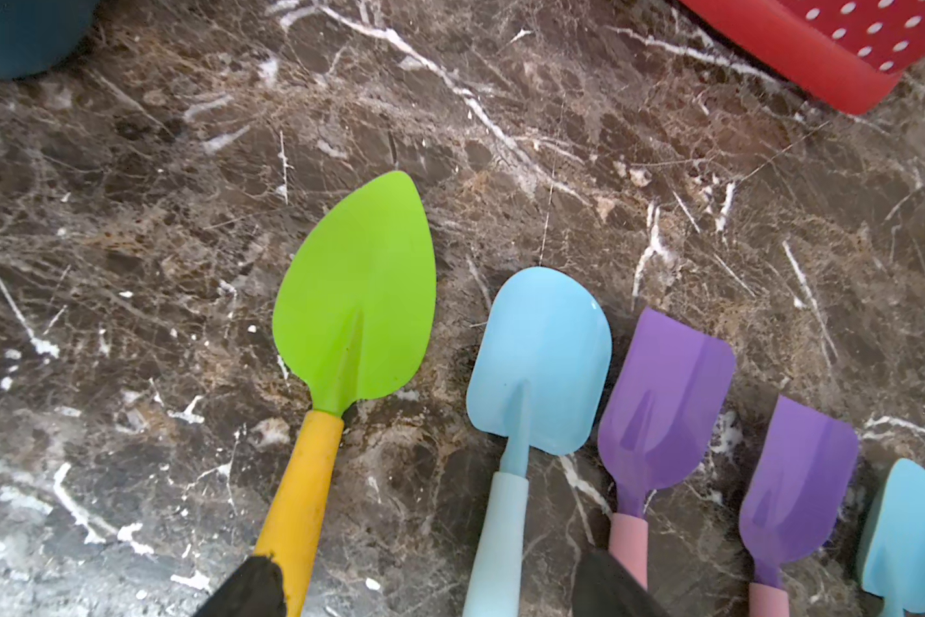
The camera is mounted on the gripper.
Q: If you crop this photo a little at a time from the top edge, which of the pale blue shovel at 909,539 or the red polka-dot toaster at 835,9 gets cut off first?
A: the red polka-dot toaster
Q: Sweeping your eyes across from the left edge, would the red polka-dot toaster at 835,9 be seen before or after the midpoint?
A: after
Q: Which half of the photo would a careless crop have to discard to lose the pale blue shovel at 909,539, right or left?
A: right
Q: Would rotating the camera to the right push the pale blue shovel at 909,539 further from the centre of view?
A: no
